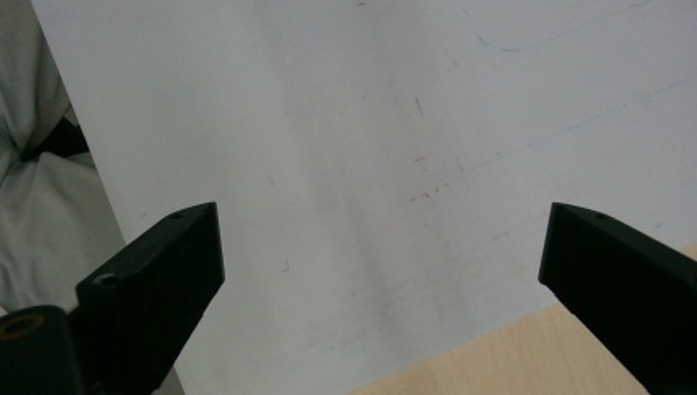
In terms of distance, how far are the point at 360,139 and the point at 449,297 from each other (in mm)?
137

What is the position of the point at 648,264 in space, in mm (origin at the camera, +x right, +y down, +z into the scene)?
(57, 13, 67)

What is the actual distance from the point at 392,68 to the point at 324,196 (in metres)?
0.110

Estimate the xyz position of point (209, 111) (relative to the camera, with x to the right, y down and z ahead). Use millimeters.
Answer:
(-101, -63, 261)

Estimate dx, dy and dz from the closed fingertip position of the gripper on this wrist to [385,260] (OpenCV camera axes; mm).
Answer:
(19, 41, 155)

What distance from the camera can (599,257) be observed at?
7.9 cm

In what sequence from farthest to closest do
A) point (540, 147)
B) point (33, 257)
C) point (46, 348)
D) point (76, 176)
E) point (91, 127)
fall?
point (76, 176) → point (33, 257) → point (540, 147) → point (91, 127) → point (46, 348)

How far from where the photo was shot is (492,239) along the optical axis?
27.4 cm

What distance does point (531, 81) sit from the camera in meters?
0.280

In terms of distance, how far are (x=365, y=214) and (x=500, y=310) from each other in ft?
0.417

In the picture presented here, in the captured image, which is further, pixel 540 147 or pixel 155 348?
pixel 540 147

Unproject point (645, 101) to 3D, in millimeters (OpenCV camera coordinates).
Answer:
(240, -77, 286)

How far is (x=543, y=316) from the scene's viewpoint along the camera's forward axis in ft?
0.923

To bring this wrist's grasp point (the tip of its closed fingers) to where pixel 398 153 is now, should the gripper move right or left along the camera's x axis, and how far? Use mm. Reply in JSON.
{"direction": "right", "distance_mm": 30}

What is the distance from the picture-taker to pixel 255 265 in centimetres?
26.0

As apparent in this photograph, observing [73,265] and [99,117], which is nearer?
[99,117]

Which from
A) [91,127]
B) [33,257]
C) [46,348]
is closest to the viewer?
[46,348]

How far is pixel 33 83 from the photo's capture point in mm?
406

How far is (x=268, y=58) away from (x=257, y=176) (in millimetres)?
89

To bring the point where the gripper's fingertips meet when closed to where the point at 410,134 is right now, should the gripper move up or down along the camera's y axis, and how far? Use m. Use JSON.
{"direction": "up", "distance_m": 0.054}

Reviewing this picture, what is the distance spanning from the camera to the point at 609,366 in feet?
0.936

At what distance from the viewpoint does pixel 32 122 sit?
422mm

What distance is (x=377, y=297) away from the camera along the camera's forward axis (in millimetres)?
266

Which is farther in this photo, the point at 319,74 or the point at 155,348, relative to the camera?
the point at 319,74

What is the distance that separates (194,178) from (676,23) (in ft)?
1.313

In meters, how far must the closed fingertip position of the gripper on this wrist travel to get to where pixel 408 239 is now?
0.163

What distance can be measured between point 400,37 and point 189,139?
0.575ft
